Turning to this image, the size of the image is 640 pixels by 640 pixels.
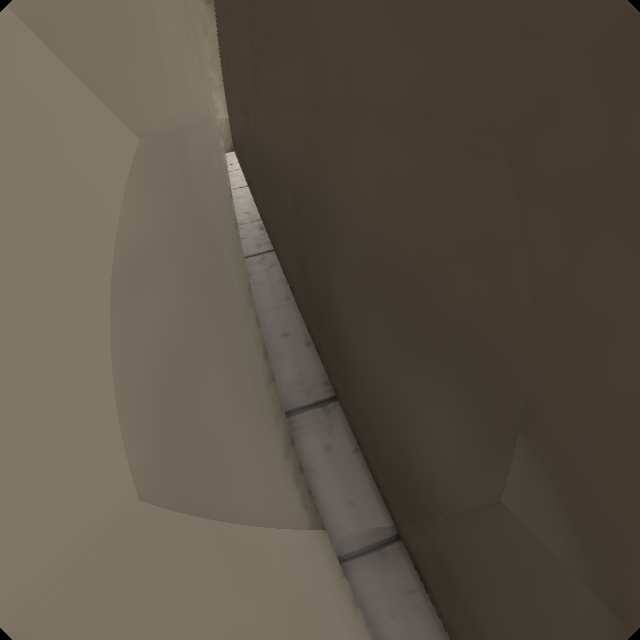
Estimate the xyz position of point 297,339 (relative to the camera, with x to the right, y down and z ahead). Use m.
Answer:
(-0.064, 0.056, 0.760)

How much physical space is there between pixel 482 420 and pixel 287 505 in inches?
5.16

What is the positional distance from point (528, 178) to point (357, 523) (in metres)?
0.577

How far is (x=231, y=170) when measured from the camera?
2.290 metres

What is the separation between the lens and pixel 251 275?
0.988m

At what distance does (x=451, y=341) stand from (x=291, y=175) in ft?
1.377

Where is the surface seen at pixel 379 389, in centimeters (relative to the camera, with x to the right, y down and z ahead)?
(7.4, 8.6, 31.9)

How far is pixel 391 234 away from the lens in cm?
19.4

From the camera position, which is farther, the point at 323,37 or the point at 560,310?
the point at 323,37

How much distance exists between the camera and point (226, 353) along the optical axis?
0.120 meters

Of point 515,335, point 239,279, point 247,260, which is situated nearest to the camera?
point 515,335

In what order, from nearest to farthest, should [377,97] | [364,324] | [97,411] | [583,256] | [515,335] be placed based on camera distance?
[97,411], [583,256], [515,335], [377,97], [364,324]

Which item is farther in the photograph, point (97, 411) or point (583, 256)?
point (583, 256)

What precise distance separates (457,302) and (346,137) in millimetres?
177

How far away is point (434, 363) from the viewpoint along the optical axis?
0.608 ft

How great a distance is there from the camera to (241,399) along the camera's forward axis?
0.121 metres

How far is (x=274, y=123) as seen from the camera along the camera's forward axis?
0.445 m

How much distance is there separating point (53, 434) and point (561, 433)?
0.518 feet

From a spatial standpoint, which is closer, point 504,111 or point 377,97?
point 504,111

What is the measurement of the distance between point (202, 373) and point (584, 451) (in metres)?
0.157

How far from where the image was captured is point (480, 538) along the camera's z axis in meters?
0.146

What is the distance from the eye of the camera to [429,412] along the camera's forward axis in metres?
0.208

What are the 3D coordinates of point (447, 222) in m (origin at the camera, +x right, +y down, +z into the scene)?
(0.071, -0.054, 0.131)
